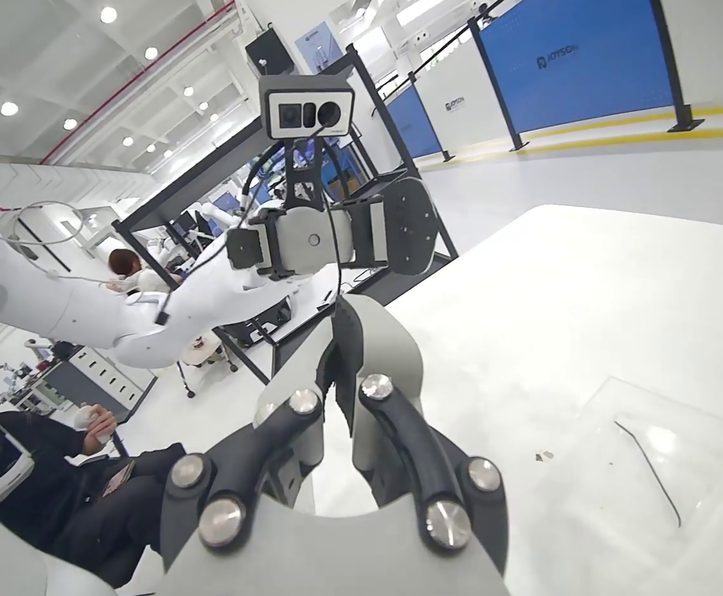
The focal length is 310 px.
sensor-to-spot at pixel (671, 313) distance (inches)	12.2
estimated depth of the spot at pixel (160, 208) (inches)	31.8
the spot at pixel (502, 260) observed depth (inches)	21.3
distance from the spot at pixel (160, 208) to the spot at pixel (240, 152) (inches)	10.4
